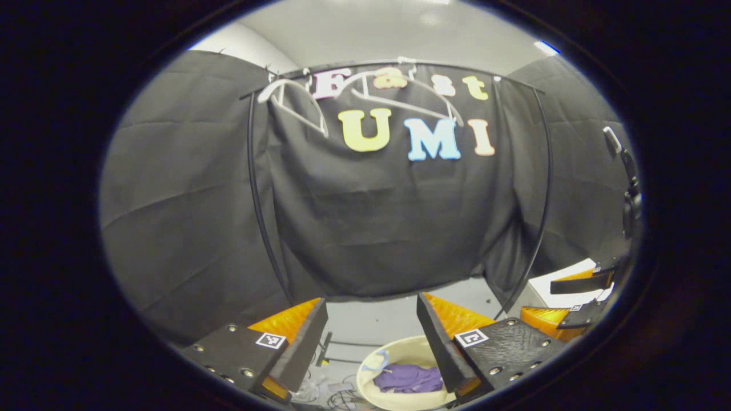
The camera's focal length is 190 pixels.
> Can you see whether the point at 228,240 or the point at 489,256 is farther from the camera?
the point at 489,256
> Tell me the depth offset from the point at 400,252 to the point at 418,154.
-17.8 centimeters
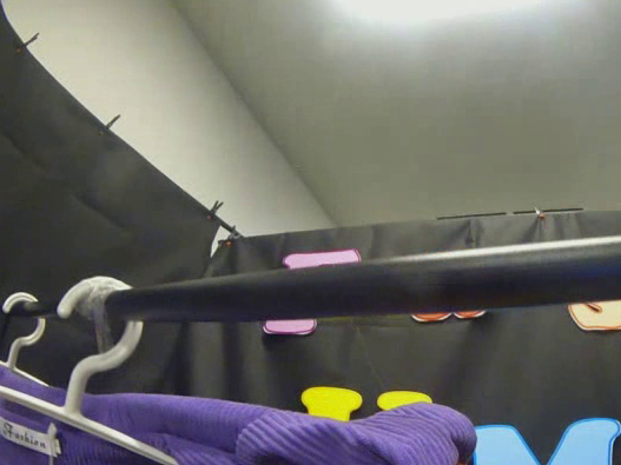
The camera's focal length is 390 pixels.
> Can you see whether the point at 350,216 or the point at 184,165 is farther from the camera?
the point at 350,216
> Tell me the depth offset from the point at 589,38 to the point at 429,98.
65.3 centimeters
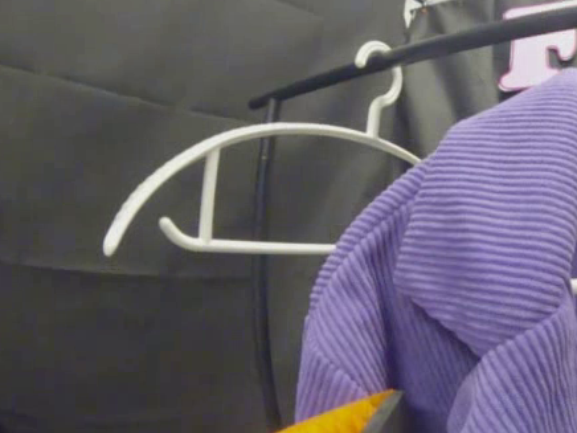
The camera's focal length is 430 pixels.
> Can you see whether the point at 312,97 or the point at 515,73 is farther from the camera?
the point at 312,97
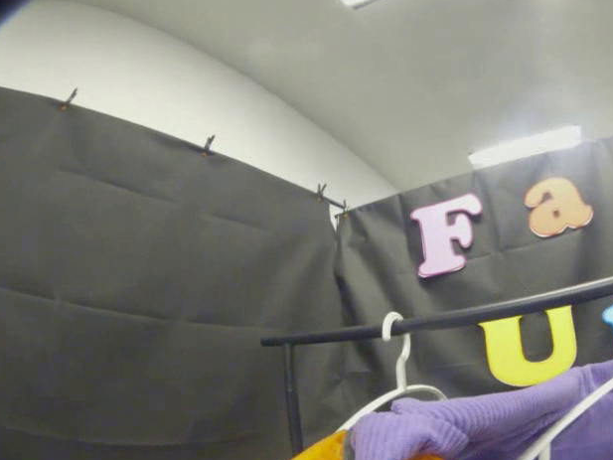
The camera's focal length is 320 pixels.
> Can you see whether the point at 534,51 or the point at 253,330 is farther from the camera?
the point at 534,51
